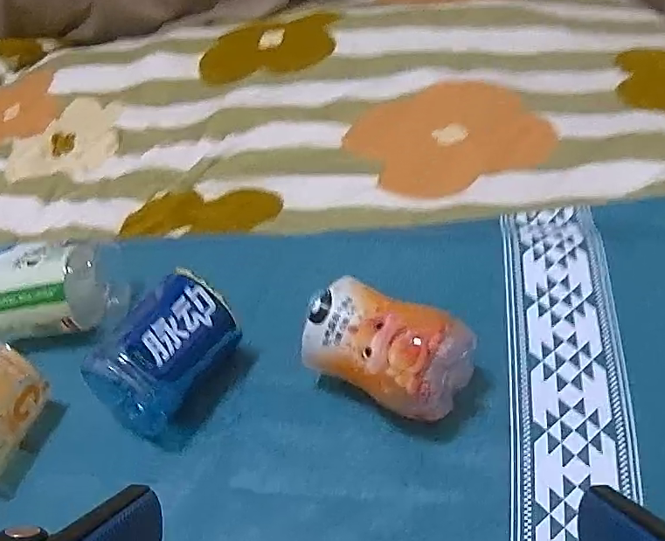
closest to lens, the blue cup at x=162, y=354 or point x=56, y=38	the blue cup at x=162, y=354
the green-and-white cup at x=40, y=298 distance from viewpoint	426mm
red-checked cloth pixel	not in the image
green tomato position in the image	not in the image
